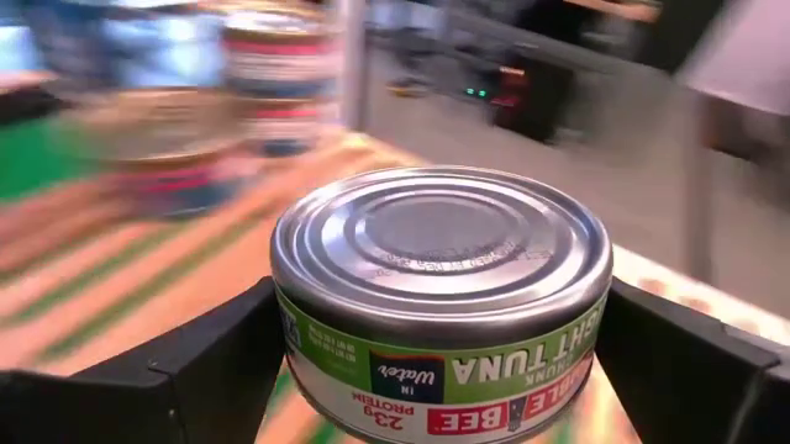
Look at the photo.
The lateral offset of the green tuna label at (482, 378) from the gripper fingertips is 0.004m right.
